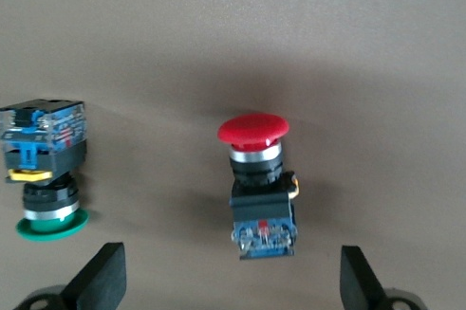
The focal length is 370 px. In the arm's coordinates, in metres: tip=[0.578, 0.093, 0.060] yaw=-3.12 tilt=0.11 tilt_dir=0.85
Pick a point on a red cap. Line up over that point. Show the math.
Red cap: pixel (251, 133)
Where the gripper would land: (245, 215)
Offset right in the image ≈ 0.004 m
Offset up in the image ≈ 0.047 m
Image right, in the arm's axes = (cos(yaw), sin(yaw)) = (cos(-3.12), sin(-3.12)) = (-1.000, -0.022)
Image up, in the arm's axes = (-sin(yaw), cos(yaw)) = (0.022, -1.000)
Move = offset right × image right + offset up × image up = 0.004 × (-1.000, -0.022) + 0.047 × (0.022, -1.000) = (-0.003, -0.047) m
Goal = tip + move = (0.578, 0.093) + (-0.003, -0.047) = (0.575, 0.046) m
Length of the move = √((-0.003)² + (-0.047)²) = 0.047 m
Lined up before moving (within 0.02 m)? 0.047 ≥ 0.02, so no
